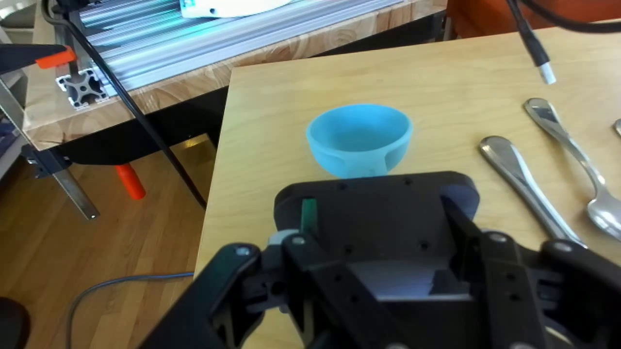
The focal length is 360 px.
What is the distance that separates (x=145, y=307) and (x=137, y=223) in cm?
35.2

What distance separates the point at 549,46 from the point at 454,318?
0.446 metres

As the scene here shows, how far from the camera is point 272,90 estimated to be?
15.71 inches

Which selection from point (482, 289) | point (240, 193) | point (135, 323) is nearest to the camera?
point (482, 289)

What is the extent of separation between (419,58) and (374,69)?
0.190 feet

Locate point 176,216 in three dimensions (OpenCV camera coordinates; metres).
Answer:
(-0.488, 0.144, 1.277)

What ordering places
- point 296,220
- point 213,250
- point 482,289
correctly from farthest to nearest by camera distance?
point 213,250
point 296,220
point 482,289

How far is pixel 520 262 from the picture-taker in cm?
10.4

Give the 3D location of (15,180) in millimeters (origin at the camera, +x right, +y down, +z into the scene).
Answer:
(-1289, 16, 1544)

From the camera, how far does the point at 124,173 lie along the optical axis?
51.3cm

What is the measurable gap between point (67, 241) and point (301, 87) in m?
1.250

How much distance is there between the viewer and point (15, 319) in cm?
100.8

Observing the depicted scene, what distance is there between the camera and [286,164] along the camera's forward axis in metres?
0.304

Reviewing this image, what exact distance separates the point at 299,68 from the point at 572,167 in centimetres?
29.6

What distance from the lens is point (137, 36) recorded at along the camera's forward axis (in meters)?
0.445

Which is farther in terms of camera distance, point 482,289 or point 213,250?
point 213,250

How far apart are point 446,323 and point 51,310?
131.6 centimetres

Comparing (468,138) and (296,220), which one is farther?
(468,138)

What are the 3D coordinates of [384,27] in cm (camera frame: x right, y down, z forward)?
(10.8, -22.5, 53.8)

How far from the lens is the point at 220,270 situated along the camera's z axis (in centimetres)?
10.6

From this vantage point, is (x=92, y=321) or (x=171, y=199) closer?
(x=92, y=321)

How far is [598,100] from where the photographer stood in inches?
13.02

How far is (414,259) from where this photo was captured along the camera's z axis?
139 mm
